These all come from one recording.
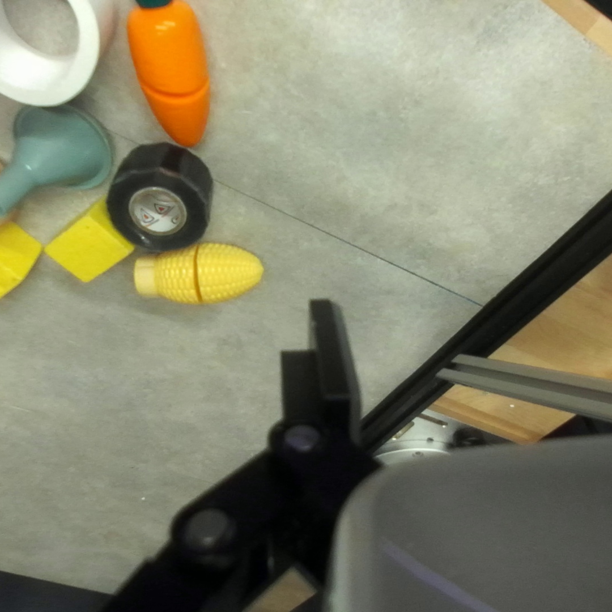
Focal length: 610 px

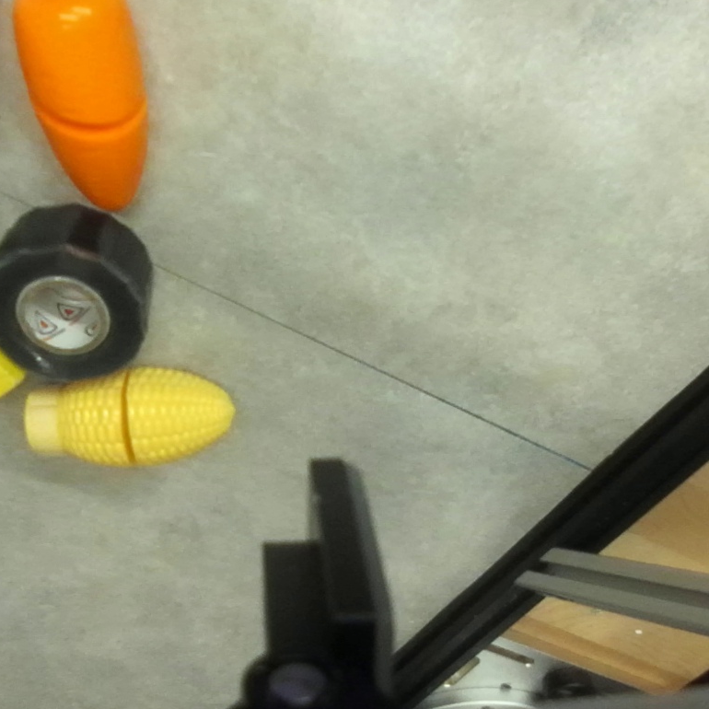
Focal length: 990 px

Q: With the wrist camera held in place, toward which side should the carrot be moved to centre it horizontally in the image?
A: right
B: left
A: A
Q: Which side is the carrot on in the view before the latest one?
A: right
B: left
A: B
